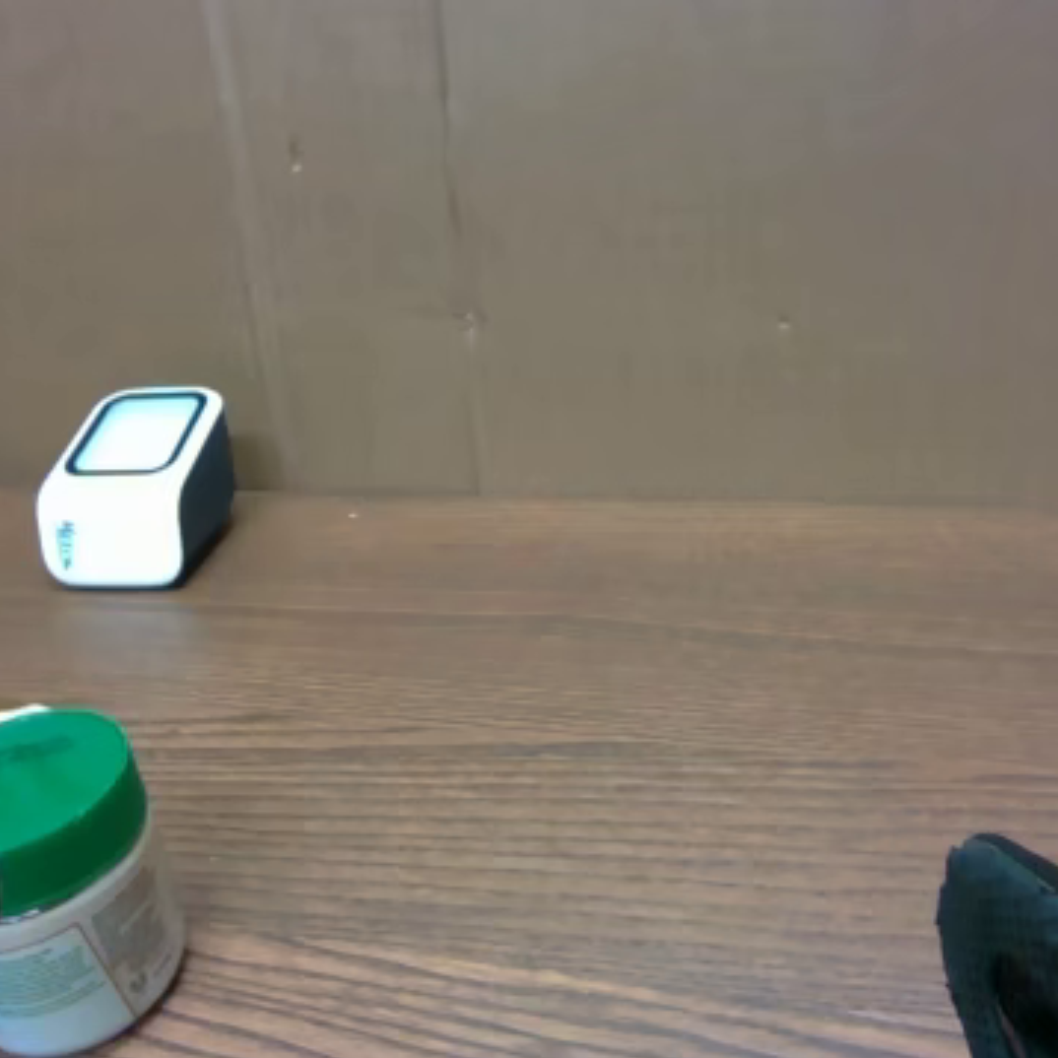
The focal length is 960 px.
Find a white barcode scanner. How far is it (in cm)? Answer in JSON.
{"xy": [134, 492], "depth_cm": 54.9}
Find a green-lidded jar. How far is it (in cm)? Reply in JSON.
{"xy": [36, 787], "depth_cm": 27.5}
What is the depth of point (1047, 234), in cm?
51.1
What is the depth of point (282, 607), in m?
0.536
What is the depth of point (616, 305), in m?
0.584
